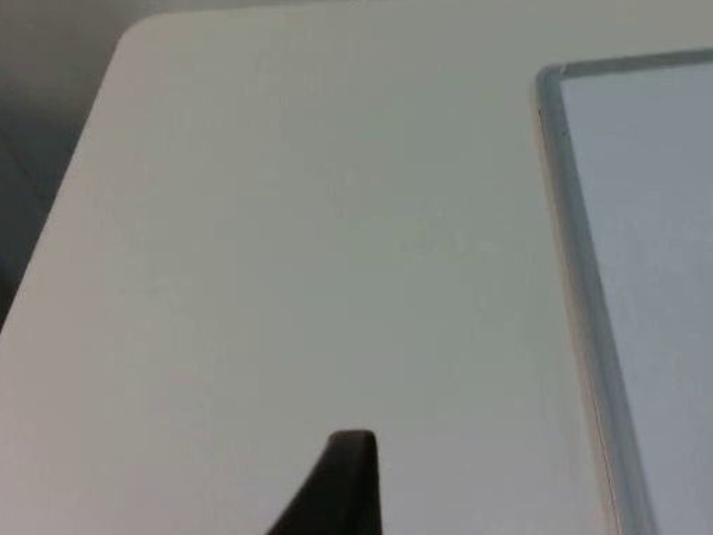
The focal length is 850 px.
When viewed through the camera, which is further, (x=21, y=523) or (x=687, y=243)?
(x=687, y=243)

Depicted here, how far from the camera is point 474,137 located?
23.93 inches

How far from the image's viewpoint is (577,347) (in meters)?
0.479

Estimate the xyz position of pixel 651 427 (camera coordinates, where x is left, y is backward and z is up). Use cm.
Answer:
(-15.3, -44.0, -8.3)

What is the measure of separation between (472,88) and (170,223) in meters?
0.246

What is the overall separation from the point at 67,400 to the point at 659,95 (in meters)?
0.445

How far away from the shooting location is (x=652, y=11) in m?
0.679

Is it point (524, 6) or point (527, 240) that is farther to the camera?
point (524, 6)

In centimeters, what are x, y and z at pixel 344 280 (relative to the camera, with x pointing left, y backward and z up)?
(0.7, -53.5, -0.8)

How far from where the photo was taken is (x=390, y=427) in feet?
1.516

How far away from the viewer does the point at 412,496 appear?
1.424 ft

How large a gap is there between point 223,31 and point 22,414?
385 millimetres

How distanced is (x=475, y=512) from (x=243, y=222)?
0.846ft

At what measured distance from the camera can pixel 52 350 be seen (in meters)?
0.528

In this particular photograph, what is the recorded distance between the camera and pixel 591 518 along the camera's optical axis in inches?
16.29

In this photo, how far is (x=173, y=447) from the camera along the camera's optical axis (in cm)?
47.1

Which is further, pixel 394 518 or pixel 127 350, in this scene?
pixel 127 350

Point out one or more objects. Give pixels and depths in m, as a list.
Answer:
- whiteboard [577, 227]: 0.537 m
